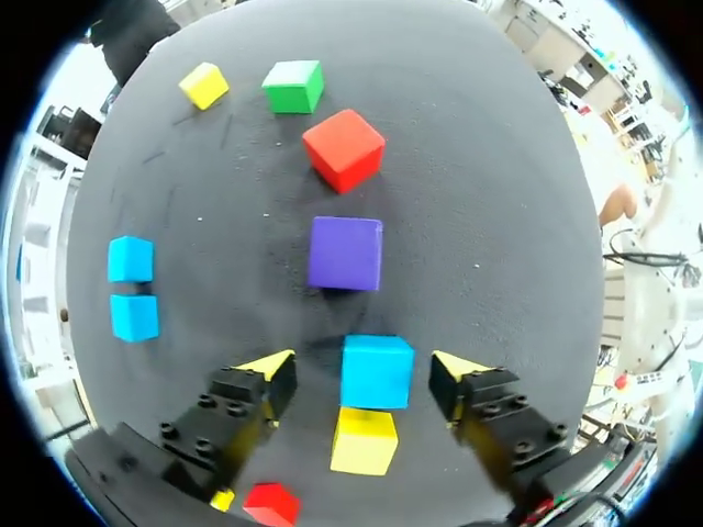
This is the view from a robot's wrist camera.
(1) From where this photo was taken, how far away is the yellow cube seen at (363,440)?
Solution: approx. 8.9 cm
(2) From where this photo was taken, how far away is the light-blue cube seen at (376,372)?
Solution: approx. 9.1 cm
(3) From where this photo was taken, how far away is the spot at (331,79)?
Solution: approx. 13.5 cm
